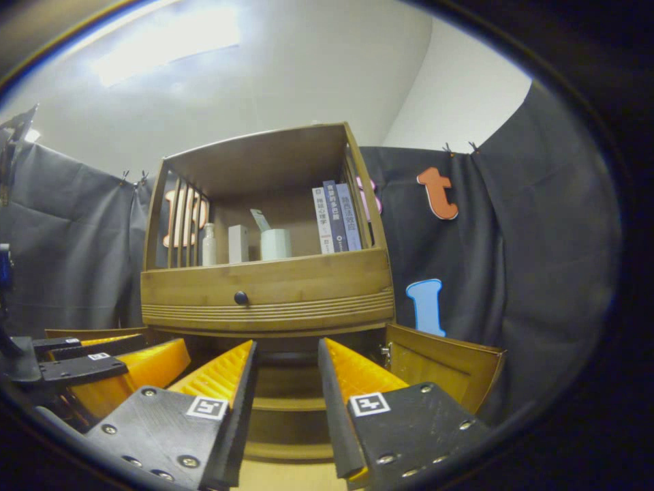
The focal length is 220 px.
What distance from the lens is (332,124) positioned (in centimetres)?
58.3

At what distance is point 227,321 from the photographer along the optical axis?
0.356 m

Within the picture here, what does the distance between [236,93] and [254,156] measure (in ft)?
5.412

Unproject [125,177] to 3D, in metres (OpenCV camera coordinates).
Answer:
(-1.025, -0.427, 0.732)

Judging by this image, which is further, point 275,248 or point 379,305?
point 275,248

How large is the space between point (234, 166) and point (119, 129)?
188.7cm

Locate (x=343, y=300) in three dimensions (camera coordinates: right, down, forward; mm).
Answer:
(32, 109, 377)

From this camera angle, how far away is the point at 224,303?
36.5cm

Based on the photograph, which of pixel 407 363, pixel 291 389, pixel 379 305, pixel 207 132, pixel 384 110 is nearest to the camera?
pixel 407 363

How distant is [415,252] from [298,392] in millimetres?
684

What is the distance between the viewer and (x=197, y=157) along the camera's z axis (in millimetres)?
589

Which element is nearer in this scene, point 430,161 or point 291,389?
point 291,389

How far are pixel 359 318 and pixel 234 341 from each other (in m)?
0.549

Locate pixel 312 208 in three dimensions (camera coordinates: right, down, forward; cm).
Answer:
(-5.1, -15.6, 80.3)

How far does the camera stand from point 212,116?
1601 millimetres

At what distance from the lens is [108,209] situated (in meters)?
0.595

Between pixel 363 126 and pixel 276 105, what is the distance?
113.5cm

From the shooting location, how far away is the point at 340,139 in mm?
626

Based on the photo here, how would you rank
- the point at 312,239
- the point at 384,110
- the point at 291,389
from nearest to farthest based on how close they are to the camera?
the point at 291,389, the point at 312,239, the point at 384,110

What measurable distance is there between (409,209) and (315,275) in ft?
2.137

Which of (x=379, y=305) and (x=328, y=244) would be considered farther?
(x=328, y=244)

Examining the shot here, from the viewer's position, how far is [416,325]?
73.9 cm

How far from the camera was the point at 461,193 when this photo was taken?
901 mm
